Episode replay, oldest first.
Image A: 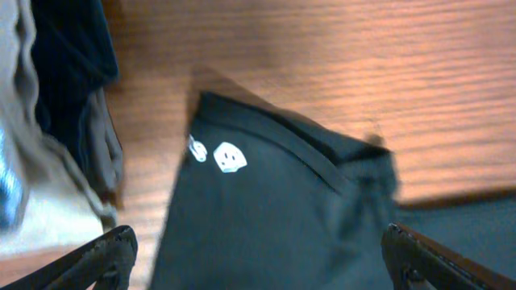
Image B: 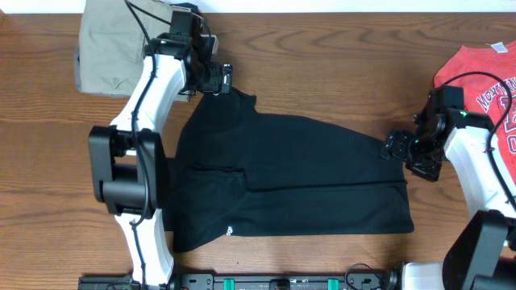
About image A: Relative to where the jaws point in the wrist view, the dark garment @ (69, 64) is 2.1 in up.
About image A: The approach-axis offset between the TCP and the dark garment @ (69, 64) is 2.0 in.
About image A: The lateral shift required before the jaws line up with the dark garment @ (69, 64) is 3.4 in left.
